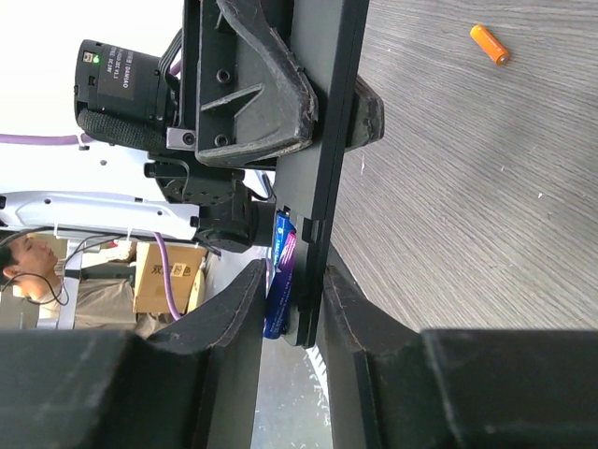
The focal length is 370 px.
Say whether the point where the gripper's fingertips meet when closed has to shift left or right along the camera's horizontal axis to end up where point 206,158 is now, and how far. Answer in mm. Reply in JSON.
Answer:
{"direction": "left", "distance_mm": 39}

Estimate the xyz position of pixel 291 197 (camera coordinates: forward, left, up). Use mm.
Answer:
(133, 3, 10)

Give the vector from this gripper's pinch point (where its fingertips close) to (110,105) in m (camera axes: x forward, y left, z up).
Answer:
(0.083, 0.119, 0.094)

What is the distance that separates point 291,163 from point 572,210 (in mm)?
187

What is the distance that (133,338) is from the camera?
3.7cm

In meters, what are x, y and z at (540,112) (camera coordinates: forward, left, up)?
(0.240, -0.159, 0.074)

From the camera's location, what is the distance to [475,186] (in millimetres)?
278

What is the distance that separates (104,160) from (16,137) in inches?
2.63

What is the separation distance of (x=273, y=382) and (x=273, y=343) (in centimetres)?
5.3

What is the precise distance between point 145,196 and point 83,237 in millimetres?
474

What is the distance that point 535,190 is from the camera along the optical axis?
237 mm

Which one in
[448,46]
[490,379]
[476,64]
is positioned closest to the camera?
[490,379]

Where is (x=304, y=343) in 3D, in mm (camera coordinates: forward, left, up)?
(140, -1, -46)

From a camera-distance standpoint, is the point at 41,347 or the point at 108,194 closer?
the point at 41,347

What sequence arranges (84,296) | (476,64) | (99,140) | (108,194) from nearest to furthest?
(99,140)
(476,64)
(108,194)
(84,296)

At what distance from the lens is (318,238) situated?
0.412ft

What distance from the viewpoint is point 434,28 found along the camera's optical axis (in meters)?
0.335

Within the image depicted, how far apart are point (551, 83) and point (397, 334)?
0.800ft

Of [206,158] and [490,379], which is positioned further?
[206,158]

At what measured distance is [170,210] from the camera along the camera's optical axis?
0.407 meters

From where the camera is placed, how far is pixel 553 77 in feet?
0.774

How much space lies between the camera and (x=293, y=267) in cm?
13.5

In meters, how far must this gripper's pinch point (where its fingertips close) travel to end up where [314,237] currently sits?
0.027

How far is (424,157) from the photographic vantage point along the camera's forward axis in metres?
0.328

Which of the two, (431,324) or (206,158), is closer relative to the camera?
(206,158)

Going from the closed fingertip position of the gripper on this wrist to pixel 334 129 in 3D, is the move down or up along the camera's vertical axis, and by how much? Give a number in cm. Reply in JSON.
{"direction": "up", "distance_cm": 4.7}

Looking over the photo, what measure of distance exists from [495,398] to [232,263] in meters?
0.745
